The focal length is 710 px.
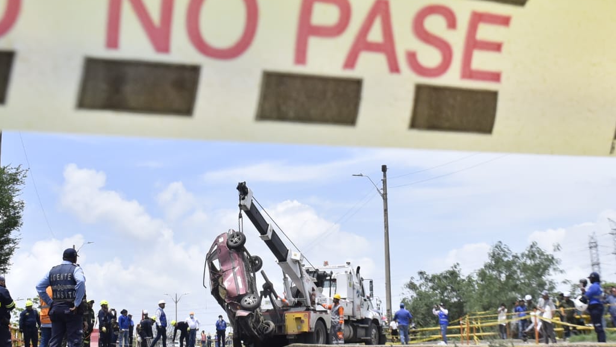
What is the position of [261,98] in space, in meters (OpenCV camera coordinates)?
(-0.16, -0.26, 2.51)

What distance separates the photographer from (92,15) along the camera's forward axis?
89.9 inches

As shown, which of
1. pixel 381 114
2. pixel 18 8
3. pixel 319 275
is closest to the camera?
pixel 18 8

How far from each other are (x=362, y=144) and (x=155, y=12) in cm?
89

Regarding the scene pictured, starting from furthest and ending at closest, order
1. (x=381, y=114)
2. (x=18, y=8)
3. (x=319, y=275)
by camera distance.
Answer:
(x=319, y=275) > (x=381, y=114) > (x=18, y=8)

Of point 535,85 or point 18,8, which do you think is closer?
point 18,8

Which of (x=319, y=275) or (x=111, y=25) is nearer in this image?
(x=111, y=25)

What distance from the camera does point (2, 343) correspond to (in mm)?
12396

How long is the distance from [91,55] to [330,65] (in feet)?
2.71

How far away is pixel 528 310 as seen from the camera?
2303 centimetres

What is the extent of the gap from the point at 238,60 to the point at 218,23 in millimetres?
139

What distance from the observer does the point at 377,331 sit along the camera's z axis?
27.1 metres

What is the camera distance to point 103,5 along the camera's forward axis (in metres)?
2.29

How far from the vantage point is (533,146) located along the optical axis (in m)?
3.02

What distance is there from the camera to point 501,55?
9.44ft

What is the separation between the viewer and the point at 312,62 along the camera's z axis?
256 cm

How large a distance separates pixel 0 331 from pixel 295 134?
1138 centimetres

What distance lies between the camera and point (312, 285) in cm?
2210

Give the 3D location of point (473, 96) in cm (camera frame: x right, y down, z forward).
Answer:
(67, -31, 286)

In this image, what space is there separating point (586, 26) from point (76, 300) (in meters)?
8.73

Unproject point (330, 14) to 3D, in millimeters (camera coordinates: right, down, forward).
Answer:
(82, -569, 2556)

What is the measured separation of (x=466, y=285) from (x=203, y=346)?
33469 millimetres
